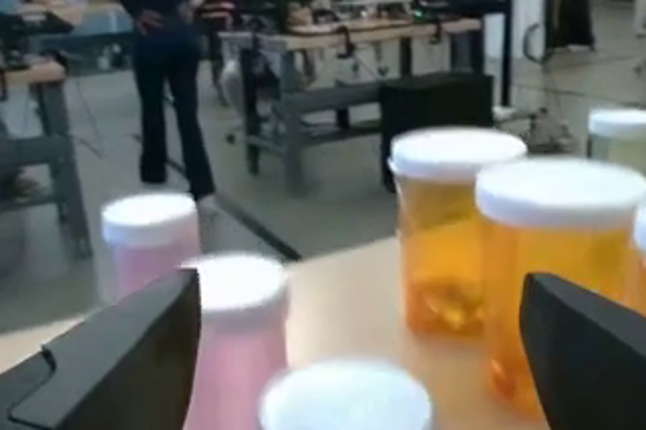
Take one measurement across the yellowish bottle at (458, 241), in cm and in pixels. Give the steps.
Actual size ≈ 7.4 cm
Endpoints: (458, 129), (458, 334)
Apparent size = 334 − 129 = 205 px
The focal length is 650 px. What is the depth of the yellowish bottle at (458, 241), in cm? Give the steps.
Distance = focal length × actual size / apparent size = 650 × 7.4 / 205 = 23.5 cm
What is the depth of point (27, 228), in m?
3.074
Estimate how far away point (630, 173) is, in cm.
18.5
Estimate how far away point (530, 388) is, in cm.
19.0
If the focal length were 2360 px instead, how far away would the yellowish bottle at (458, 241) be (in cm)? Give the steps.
Distance = focal length × actual size / apparent size = 2360 × 7.4 / 205 = 85.2 cm
